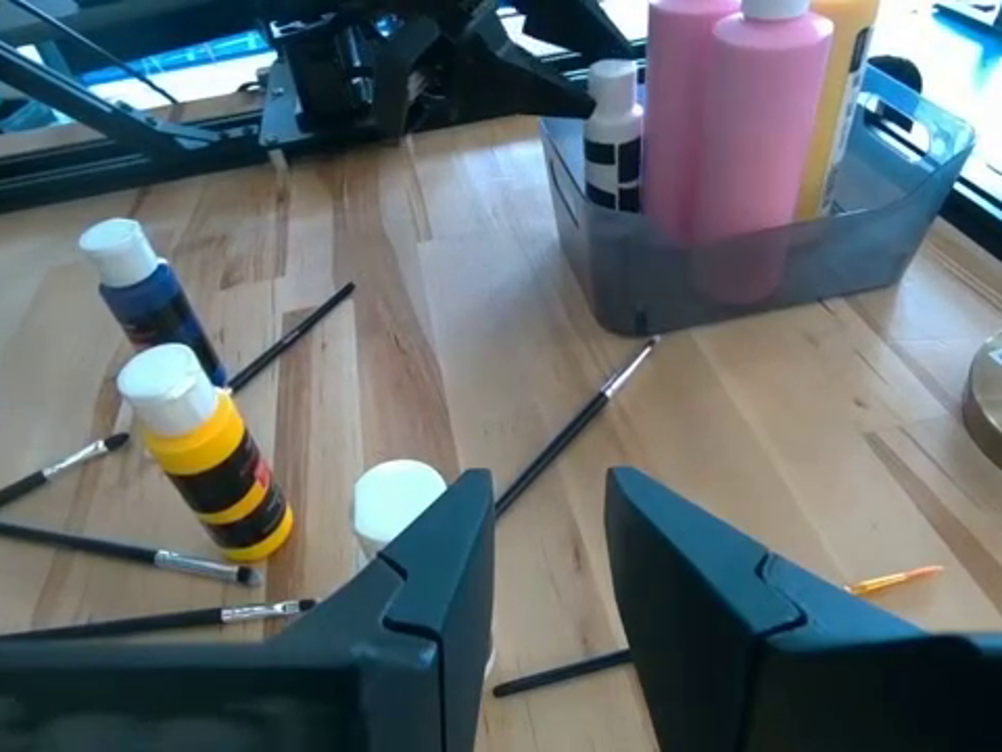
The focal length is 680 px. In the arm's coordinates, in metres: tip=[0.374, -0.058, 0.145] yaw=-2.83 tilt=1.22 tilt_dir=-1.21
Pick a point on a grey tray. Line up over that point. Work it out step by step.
Grey tray: at (900, 199)
Going straight down, the gripper lands: below the image
Gap right in the image ≈ 0.173 m
Gap up in the image ≈ 0.232 m
Image right, in the arm's axes = (cos(yaw), sin(yaw)) = (cos(-2.83), sin(-2.83)) = (-0.952, -0.307)
Image up, in the arm's axes = (-sin(yaw), cos(yaw)) = (0.307, -0.952)
Move = gap right × image right + gap up × image up = 0.173 × (-0.952, -0.307) + 0.232 × (0.307, -0.952) = (-0.093, -0.274) m
Target = tip + move = (0.374, -0.058) + (-0.093, -0.274) = (0.281, -0.332) m
Length of the move = √((-0.093)² + (-0.274)²) = 0.289 m
Lined up to begin with (within 0.02 m)? 0.289 ≥ 0.02, so no
